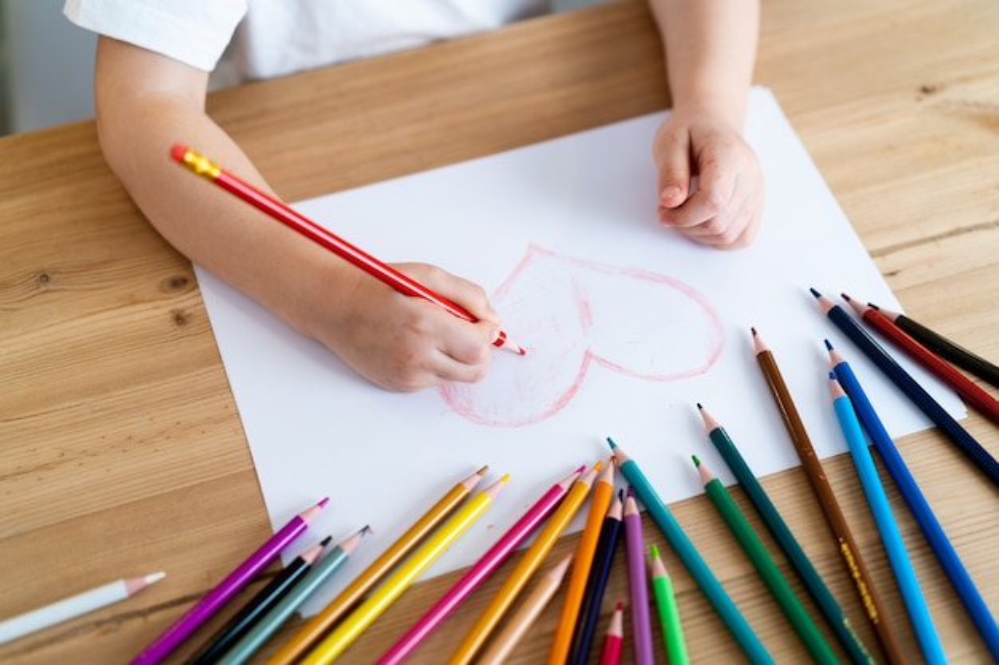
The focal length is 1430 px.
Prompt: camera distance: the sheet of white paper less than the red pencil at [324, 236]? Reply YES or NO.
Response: NO

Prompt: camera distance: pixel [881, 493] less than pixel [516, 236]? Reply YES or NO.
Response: YES

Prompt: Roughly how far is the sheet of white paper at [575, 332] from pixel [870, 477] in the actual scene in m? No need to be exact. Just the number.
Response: 0.15

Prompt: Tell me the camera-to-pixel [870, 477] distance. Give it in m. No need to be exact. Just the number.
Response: 0.62

